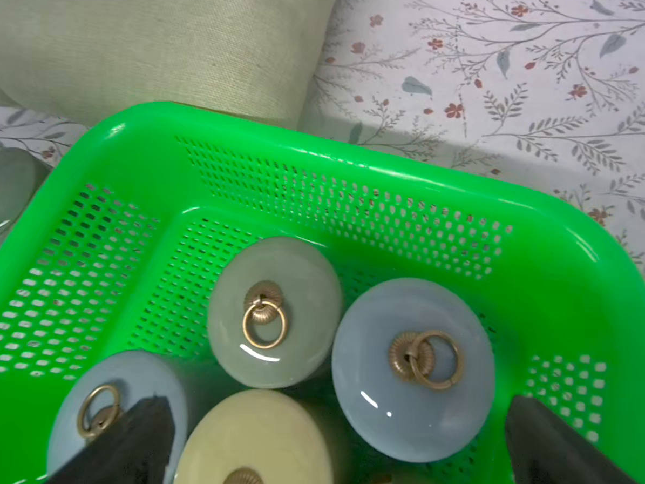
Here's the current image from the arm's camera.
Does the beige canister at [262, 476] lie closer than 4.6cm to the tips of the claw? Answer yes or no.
no

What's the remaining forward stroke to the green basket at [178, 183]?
About 23.5cm.

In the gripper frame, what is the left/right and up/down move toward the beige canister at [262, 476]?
Go 3.6cm to the left and 8.9cm down.

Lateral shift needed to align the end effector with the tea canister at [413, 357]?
3.4cm to the right or so.

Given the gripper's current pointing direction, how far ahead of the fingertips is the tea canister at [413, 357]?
Around 6.1cm forward.

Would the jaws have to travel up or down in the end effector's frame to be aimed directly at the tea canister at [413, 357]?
It's down.

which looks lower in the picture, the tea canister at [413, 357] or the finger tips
In the picture, the finger tips appear lower than the tea canister at [413, 357].

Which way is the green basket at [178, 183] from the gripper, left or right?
From what I can see, left.

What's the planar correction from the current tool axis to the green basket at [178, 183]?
Go 14.4cm to the left and 3.3cm down.

